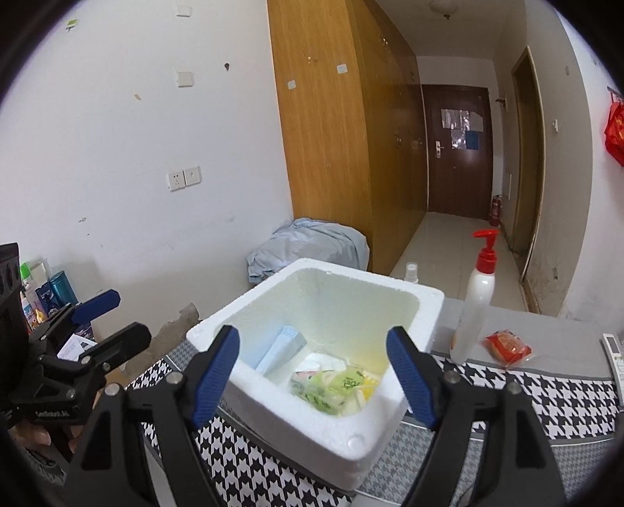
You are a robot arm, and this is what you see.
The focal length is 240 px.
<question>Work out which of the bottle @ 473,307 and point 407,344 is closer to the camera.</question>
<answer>Point 407,344, it seems.</answer>
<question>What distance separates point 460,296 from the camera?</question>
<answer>Roughly 153.8 cm.</answer>
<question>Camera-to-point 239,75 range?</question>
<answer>Its depth is about 101.4 cm.</answer>
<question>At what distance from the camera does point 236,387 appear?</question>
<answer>Maybe 14.3 cm.</answer>
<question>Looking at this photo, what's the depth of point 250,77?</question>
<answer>Roughly 108.2 cm from the viewpoint.</answer>
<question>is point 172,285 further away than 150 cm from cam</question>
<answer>No.</answer>
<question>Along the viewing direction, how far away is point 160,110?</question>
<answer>It's 75.2 cm away.</answer>
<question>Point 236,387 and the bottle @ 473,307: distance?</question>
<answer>The distance is about 28.0 cm.</answer>
